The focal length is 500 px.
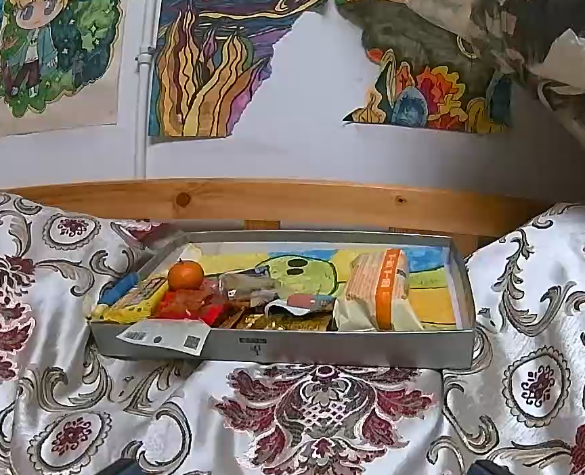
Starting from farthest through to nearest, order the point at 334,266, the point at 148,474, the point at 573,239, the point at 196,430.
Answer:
the point at 334,266
the point at 573,239
the point at 196,430
the point at 148,474

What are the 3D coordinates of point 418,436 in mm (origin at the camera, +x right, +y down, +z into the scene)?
(92, 141, 332)

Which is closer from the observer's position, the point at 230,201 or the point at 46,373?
the point at 46,373

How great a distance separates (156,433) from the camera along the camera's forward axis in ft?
1.086

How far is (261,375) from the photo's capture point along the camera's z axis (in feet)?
1.319

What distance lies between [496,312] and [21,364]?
17.39 inches

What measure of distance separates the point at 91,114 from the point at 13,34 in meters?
0.245

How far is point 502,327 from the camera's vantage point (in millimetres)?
428

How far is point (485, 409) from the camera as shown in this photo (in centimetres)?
34.3

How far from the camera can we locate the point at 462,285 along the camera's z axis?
19.38 inches

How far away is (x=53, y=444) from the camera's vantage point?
0.321 metres

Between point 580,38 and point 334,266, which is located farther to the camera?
point 334,266

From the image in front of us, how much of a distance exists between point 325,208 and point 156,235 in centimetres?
22.2

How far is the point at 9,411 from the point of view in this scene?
0.352 metres

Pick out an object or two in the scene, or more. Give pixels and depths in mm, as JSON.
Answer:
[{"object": "orange fruit", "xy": [185, 275], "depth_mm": 489}, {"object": "white-and-orange packet", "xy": [376, 287], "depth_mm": 414}, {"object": "shallow grey box", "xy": [341, 343], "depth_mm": 394}]

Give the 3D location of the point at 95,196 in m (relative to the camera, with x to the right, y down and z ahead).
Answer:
(-0.278, -0.067, 0.679)

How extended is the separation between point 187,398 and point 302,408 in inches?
3.57

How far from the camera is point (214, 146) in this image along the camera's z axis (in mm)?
724
